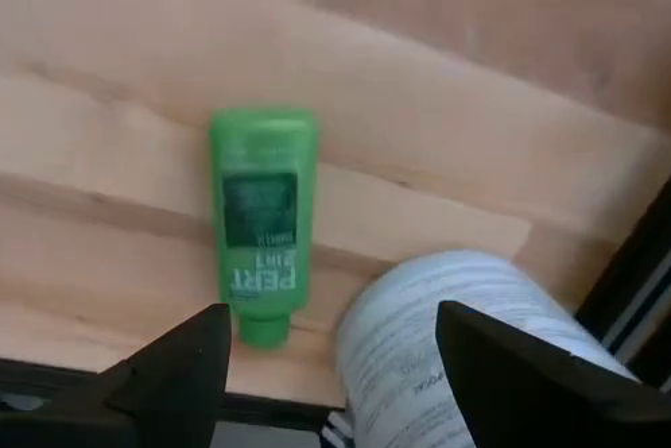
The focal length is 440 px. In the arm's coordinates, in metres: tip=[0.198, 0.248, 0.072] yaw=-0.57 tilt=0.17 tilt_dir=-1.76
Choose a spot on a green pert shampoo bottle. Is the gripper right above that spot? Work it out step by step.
Green pert shampoo bottle: pixel (266, 139)
Where the gripper would land: (316, 205)
Offset right in the image ≈ -0.018 m
Offset up in the image ≈ 0.026 m
Image right, in the arm's axes = (cos(yaw), sin(yaw)) = (cos(-0.57), sin(-0.57)) = (0.842, -0.540)
Image up, in the arm's axes = (-sin(yaw), cos(yaw)) = (0.540, 0.842)
Move = offset right × image right + offset up × image up = -0.018 × (0.842, -0.540) + 0.026 × (0.540, 0.842) = (-0.001, 0.032) m
Target = tip + move = (0.198, 0.248) + (-0.001, 0.032) = (0.197, 0.280) m
Distance to move = √((-0.001)² + 0.032²) = 0.032 m
Lined up (within 0.02 m)? 0.032 ≥ 0.02, so no
